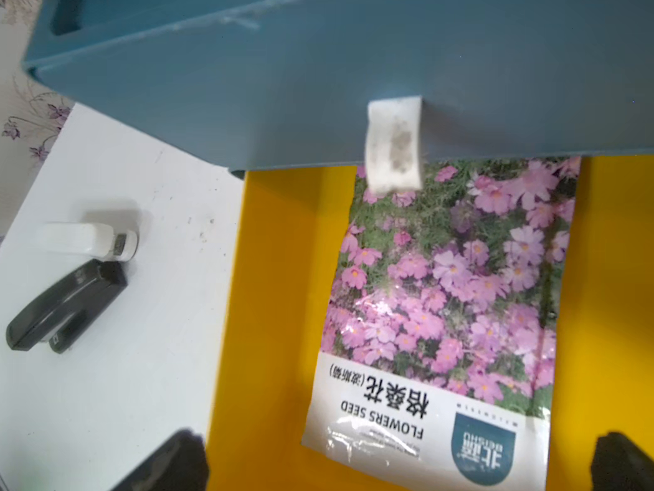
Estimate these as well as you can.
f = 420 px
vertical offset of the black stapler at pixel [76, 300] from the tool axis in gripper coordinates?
14.2 cm down

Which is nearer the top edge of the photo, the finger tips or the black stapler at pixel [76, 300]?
The black stapler at pixel [76, 300]

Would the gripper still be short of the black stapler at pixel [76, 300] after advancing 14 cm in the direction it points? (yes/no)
Yes

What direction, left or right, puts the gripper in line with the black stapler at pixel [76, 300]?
Left

